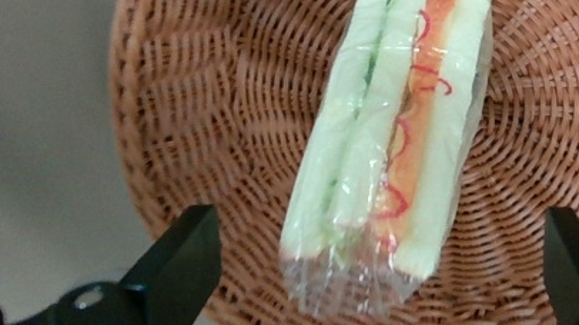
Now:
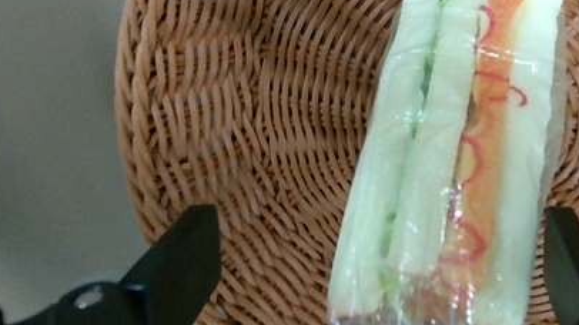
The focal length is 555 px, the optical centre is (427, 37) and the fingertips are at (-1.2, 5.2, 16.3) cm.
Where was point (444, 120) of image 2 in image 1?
[379, 105]
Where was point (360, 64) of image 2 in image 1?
[325, 56]
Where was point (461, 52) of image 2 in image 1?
[400, 49]
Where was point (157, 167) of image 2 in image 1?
[145, 144]
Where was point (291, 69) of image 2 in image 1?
[265, 59]
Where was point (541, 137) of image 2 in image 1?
[460, 121]
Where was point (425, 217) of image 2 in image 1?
[357, 182]
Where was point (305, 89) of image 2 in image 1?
[277, 77]
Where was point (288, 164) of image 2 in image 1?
[262, 144]
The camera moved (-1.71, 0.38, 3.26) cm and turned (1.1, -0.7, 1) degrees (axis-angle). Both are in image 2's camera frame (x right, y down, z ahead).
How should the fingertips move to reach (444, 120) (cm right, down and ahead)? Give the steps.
In image 1: (379, 105)
Lens distortion: small
With the camera's turn undone = (379, 105) rotated by (-1.1, 0.7, -1) degrees = (387, 117)
Parallax in x = 387 - 444 = -57 px
Pixels from centre = 387 - 427 = -40 px
Depth = (focal length * move right - pixels from centre * move ahead) / parallax = (555 * (-1.71) - (-40) * 3.26) / (-57) = (-949.05 - (-130.4)) / (-57) = -818.65 / (-57) = 14.4 cm
Right of the camera = (x - centre x) * depth / focal length = (444 - 427) * 14.4 / 555 = 0.4 cm
Down from the camera = (y - centre y) * depth / focal length = (120 - 37) * 14.4 / 555 = 2.2 cm
From the fingertips = (right, down, depth) - fingertips = (0.4, 2.2, 14.4) - (-1.2, 5.2, 16.3) = (1.6, -3.0, -1.9) cm
Would the fingertips close on that exact spot? no
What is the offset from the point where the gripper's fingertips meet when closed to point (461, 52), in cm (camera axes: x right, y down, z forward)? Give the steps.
In image 1: (400, 49)
Lens distortion: small
With the camera's turn undone = (400, 49) rotated by (-1.1, 0.7, -1) degrees = (407, 60)
Parallax in x = 407 - 461 = -54 px
Pixels from centre = 407 - 427 = -20 px
Depth = (focal length * move right - pixels from centre * move ahead) / parallax = (555 * (-1.71) - (-20) * 3.26) / (-54) = (-949.05 - (-65.2)) / (-54) = -883.85 / (-54) = 16.4 cm
Right of the camera = (x - centre x) * depth / focal length = (461 - 427) * 16.4 / 555 = 1.0 cm
Down from the camera = (y - centre y) * depth / focal length = (52 - 37) * 16.4 / 555 = 0.4 cm
From the fingertips = (right, down, depth) - fingertips = (1.0, 0.4, 16.4) - (-1.2, 5.2, 16.3) = (2.2, -4.8, 0.1) cm
Would the fingertips close on that exact spot? no
